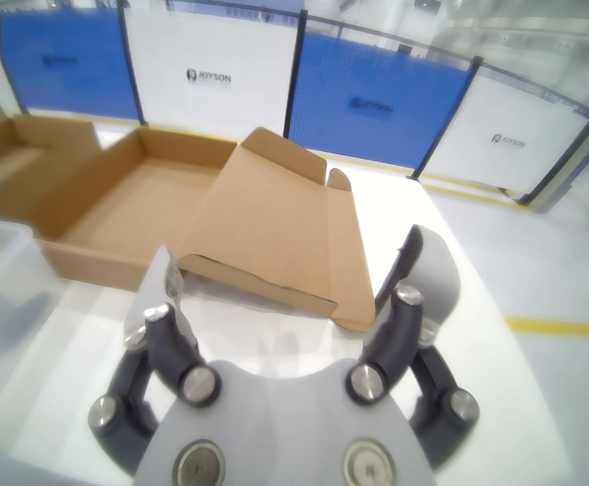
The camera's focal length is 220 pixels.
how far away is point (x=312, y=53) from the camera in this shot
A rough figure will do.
Roughly 175 centimeters.

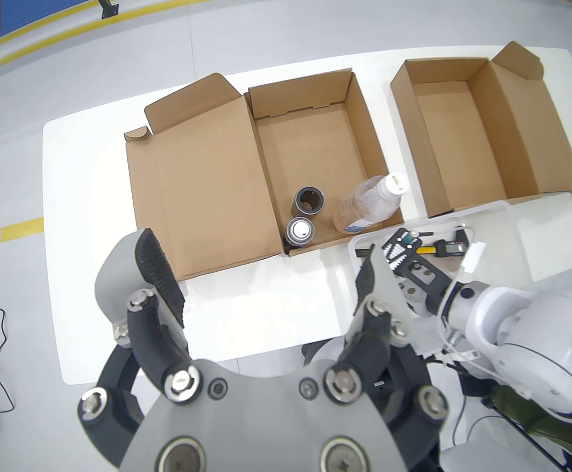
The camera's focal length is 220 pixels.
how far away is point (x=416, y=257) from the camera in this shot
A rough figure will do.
Roughly 27 centimeters.

